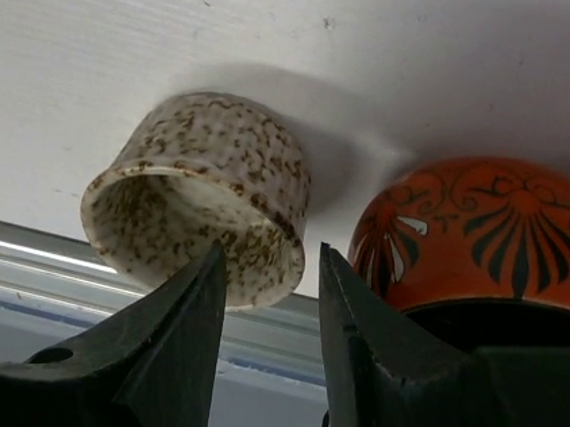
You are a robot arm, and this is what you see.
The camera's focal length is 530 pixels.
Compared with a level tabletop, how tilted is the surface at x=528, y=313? 3 degrees
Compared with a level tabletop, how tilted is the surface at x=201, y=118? 89 degrees
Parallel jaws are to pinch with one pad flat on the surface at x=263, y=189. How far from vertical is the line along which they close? 81 degrees
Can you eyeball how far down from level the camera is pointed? 41 degrees
